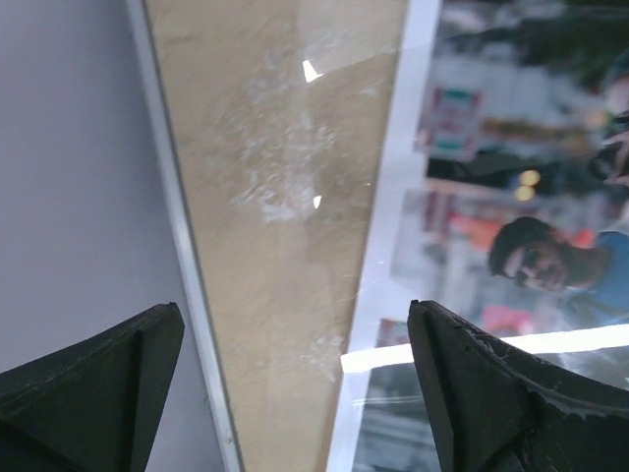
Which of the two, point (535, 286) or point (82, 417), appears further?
point (535, 286)

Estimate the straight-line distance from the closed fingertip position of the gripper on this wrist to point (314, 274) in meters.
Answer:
0.123

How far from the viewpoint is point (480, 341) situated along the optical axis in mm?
102

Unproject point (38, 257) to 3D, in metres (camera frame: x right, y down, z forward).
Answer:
(-0.140, 0.011, 0.215)

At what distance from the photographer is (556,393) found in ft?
0.228

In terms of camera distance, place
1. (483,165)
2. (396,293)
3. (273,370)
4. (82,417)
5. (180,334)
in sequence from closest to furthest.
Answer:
(82,417) → (180,334) → (483,165) → (396,293) → (273,370)

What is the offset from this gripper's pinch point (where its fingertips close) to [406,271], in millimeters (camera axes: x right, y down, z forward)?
(62, -5, 108)

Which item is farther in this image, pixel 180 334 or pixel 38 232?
pixel 38 232

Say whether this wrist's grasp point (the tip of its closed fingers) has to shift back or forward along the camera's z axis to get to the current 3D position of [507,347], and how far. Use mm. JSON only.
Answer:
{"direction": "back", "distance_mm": 49}

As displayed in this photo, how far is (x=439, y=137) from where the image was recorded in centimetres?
23.9

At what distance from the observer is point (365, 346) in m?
0.269

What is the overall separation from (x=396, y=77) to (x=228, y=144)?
0.110 meters

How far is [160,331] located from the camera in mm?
127

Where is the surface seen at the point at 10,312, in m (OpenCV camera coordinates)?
(-0.142, 0.036, 0.196)

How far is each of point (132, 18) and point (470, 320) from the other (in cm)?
28.8

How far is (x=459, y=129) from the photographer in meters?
0.236

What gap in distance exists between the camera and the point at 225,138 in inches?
10.62

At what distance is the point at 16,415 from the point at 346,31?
23.9cm

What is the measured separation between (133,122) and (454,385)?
260 millimetres

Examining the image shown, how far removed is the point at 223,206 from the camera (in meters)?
0.277

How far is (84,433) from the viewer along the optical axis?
8.6cm

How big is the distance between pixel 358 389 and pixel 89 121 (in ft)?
0.783

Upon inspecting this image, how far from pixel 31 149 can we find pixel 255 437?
23.0 cm

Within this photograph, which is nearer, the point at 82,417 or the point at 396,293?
the point at 82,417

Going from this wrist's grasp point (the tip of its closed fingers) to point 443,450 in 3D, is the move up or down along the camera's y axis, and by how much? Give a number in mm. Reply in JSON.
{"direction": "down", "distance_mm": 35}

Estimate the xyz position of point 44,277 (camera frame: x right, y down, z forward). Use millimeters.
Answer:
(-139, 21, 217)

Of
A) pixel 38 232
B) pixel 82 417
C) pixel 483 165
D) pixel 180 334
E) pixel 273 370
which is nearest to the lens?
pixel 82 417
